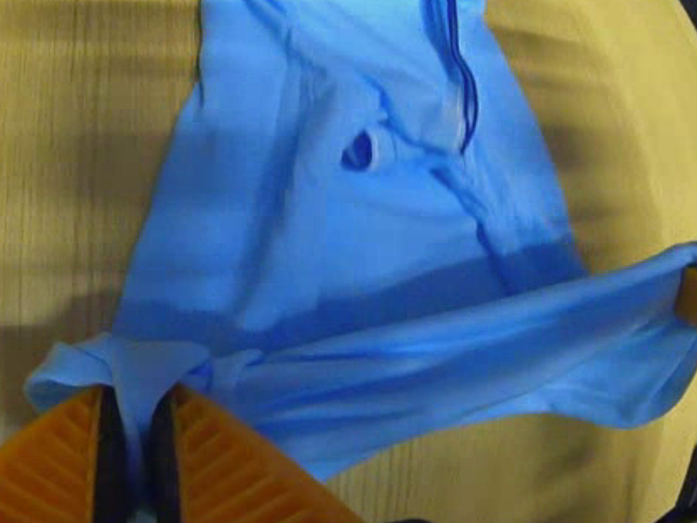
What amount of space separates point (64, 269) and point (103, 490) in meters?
0.124

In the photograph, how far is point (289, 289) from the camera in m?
0.217

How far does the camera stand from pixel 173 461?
11.0cm

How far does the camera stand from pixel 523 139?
12.17 inches

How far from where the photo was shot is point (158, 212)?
0.204 metres

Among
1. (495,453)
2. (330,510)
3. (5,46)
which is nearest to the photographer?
(330,510)

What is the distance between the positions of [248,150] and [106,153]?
0.062 m

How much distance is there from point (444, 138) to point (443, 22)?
0.090m

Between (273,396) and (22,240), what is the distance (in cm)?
11.9

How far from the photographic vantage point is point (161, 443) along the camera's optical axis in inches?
4.66

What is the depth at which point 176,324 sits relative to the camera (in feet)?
0.644

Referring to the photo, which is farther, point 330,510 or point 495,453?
point 495,453

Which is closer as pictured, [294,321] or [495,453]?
[294,321]

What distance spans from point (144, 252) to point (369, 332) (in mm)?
97

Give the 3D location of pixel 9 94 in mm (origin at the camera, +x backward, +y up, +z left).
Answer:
(-187, 82, 143)

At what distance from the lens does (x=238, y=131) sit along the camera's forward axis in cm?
22.5

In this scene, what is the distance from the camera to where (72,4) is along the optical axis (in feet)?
0.681

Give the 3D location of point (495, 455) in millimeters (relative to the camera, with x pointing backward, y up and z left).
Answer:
(-267, -115, -87)

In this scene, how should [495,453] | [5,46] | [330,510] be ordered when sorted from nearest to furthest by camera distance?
[330,510], [5,46], [495,453]

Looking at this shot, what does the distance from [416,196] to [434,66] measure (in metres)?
0.086

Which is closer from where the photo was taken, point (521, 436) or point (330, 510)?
point (330, 510)

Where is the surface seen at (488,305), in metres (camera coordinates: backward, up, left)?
(-0.242, -0.024, -0.065)

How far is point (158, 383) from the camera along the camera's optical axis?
141 mm
